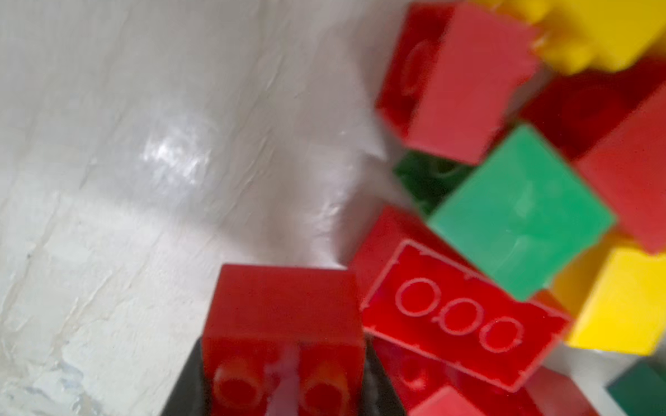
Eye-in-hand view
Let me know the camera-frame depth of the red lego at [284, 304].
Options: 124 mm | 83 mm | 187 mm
83 mm
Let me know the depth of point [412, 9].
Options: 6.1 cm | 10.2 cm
10.2 cm
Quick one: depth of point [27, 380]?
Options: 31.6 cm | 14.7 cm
14.7 cm
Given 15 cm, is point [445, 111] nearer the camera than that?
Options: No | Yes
Yes
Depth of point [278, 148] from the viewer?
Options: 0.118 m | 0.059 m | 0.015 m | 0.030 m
0.118 m
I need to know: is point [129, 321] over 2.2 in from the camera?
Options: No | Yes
Yes
